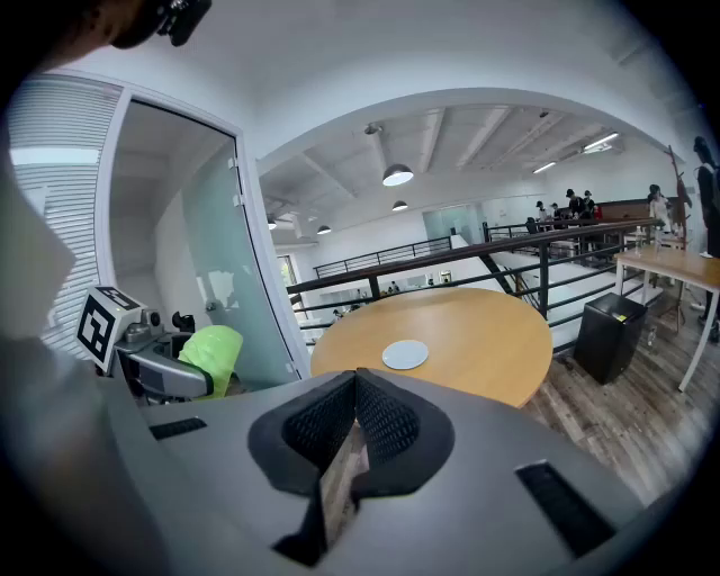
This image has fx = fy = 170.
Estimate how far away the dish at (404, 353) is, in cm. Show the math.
Actual span: about 15.3 cm
Opposite edges: (381, 354), (428, 354)
Span in the image = 428 - 381 = 47 px
Depth = focal length * actual span / span in the image = 170 * 15.3 / 47 = 55.3 cm
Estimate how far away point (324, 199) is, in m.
5.650
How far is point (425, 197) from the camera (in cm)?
555.8
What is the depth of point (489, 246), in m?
0.980
